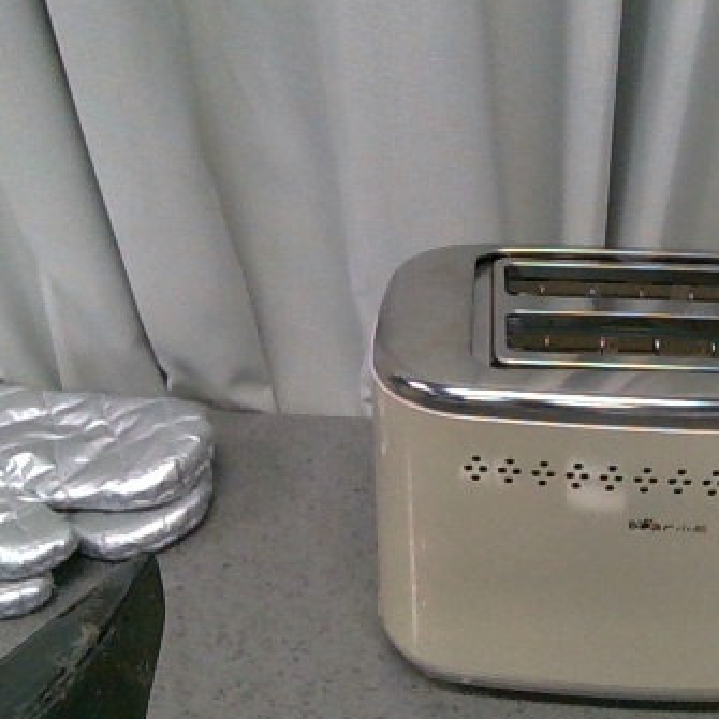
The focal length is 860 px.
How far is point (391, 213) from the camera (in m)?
0.55
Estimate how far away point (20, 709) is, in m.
0.07
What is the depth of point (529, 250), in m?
0.45
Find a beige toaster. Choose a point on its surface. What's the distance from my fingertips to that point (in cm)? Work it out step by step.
Where the fingertips would meet: pixel (497, 575), depth ≈ 10.0 cm
Beige toaster: pixel (655, 460), depth ≈ 33.1 cm
Forward = object depth - fingertip depth = 33.1 - 10.0 = 23.1 cm
Right of the fingertips ≈ 7.9 cm
Down from the fingertips ≈ 0.7 cm
Distance = √(forward² + right² + down²) = √(23.1² + 7.9² + 0.7²) = 24.4 cm
